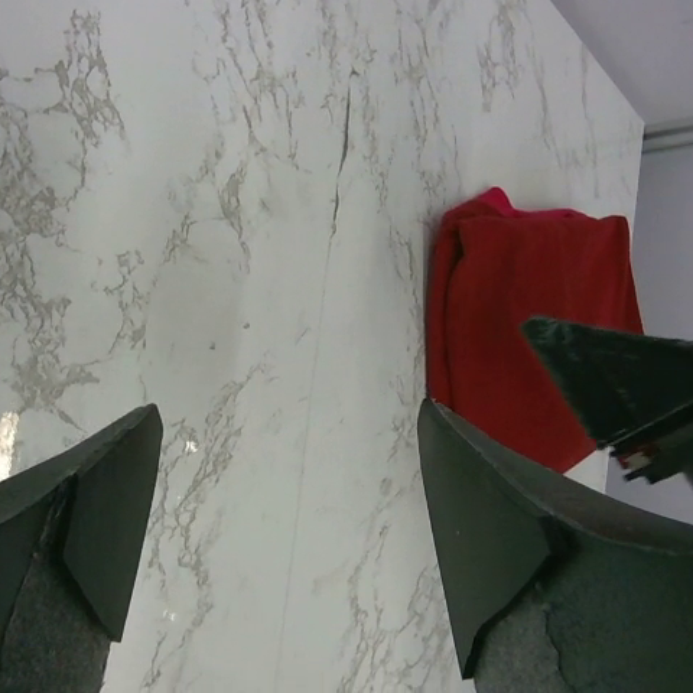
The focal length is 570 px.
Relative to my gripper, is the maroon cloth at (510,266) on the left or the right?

right

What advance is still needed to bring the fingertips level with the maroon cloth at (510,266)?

218mm

